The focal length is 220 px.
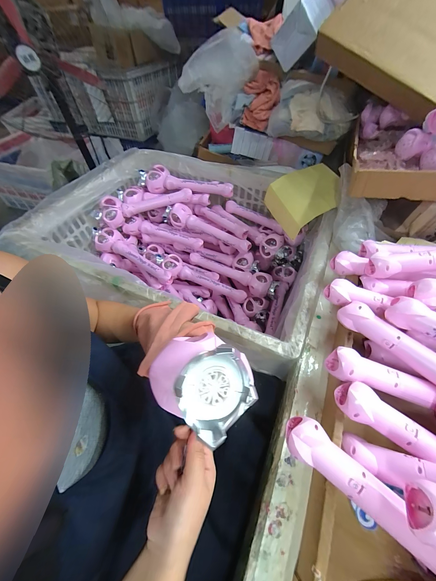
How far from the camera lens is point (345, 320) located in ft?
1.195

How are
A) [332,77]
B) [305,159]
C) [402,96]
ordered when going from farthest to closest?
[305,159] > [332,77] > [402,96]

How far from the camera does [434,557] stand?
22.2 cm

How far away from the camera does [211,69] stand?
2.165 feet

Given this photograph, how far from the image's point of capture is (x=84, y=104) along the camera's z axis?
1.555 meters

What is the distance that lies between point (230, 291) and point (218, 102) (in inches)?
26.67

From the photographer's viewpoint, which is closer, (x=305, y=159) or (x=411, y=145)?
(x=411, y=145)

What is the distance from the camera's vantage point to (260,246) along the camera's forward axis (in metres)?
0.810

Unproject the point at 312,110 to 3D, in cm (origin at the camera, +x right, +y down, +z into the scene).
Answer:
(27.4, -52.9, 63.3)

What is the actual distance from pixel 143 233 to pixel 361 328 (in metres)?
0.814

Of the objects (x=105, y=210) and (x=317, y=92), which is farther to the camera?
(x=105, y=210)

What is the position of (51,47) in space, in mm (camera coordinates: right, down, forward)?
(-537, -786, 691)

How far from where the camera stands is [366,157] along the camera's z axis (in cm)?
48.4

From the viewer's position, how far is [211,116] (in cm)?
80.1

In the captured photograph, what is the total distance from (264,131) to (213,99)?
0.230 metres

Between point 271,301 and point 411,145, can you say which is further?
point 271,301

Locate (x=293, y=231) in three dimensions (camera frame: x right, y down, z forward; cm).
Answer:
(24.9, -19.6, 71.5)

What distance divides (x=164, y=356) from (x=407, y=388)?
0.339 m

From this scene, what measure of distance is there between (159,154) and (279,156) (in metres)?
0.469

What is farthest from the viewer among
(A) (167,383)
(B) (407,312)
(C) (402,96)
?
(C) (402,96)

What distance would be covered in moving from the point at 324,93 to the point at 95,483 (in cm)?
93.3

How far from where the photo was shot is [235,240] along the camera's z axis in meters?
0.782

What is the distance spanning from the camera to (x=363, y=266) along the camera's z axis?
0.430 metres
